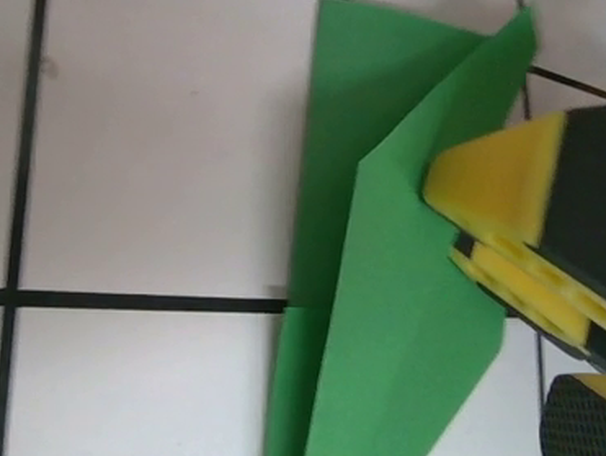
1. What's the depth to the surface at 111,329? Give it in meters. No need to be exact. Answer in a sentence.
In camera coordinates, the surface at 111,329 has a depth of 0.16 m.
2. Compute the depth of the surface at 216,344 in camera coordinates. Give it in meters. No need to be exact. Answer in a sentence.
Looking through the camera, the surface at 216,344 is about 0.17 m away.
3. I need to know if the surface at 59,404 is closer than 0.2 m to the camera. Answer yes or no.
Yes.
